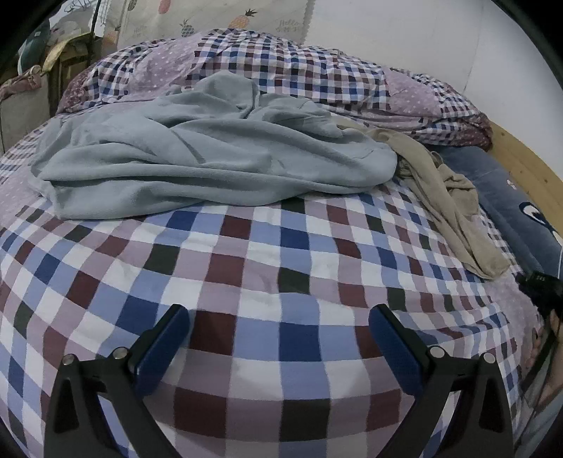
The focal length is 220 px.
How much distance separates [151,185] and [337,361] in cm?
19.9

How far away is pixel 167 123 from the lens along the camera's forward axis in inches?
8.18

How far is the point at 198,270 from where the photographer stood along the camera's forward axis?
14.5 cm

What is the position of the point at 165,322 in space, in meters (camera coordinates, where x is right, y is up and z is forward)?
(-0.052, -0.037, 0.087)

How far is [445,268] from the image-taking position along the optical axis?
0.235 m

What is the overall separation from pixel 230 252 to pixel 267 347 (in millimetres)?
78

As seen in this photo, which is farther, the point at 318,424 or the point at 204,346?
the point at 204,346

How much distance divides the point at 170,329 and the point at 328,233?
16.1 centimetres

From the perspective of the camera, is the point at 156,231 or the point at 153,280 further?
the point at 156,231

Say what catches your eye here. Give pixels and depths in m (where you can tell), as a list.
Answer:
- beige garment [443, 197]: 0.289 m
- crumpled grey-blue garment [197, 158]: 0.186 m
- wooden headboard [524, 166]
- bunched checked quilt [281, 66]: 0.505 m
- navy pillow [510, 197]
- white wall [422, 45]

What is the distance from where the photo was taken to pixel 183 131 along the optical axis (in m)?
0.195

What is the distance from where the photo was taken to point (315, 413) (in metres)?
0.085

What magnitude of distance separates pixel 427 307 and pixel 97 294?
291 millimetres

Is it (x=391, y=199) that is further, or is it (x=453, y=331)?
(x=391, y=199)

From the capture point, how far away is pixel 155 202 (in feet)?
0.569

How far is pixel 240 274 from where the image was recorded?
149 mm

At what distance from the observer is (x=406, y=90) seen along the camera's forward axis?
0.527m

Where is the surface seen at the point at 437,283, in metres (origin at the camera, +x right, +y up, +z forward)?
(0.197, -0.048, 0.210)
